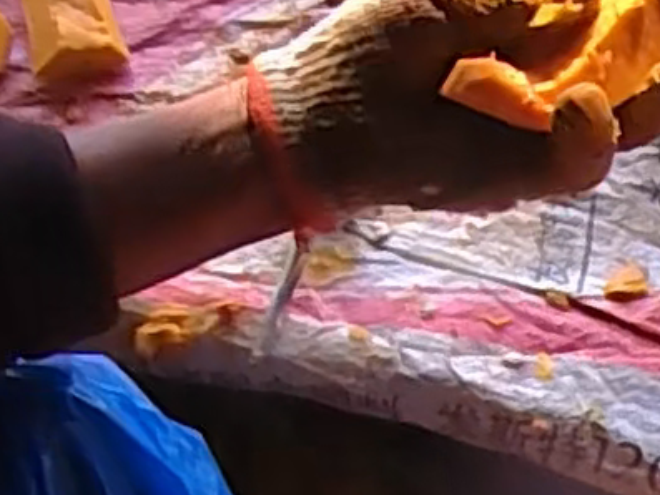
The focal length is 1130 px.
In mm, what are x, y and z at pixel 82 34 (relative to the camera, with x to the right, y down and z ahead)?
(-149, -130, 699)

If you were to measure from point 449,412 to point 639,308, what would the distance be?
119 millimetres

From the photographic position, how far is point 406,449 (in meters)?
0.735

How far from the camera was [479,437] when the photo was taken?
0.578 m

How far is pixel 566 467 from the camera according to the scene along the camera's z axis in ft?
1.854

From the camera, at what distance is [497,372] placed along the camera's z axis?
1.900 feet

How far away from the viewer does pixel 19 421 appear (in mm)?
391

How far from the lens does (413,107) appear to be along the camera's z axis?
14.74 inches

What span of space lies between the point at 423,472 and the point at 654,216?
221mm

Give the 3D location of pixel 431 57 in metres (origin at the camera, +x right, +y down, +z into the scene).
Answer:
(0.034, -0.064, 0.373)

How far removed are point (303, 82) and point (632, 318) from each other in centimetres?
29.3

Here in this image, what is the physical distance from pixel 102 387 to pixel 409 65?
0.160m

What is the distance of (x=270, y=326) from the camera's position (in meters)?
0.601

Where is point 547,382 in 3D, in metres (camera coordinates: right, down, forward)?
(0.111, 0.069, 0.573)

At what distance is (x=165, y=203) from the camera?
0.383 m

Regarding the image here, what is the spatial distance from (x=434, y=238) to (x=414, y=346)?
74mm

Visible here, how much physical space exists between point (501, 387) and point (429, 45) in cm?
24.9

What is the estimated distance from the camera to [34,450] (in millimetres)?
387
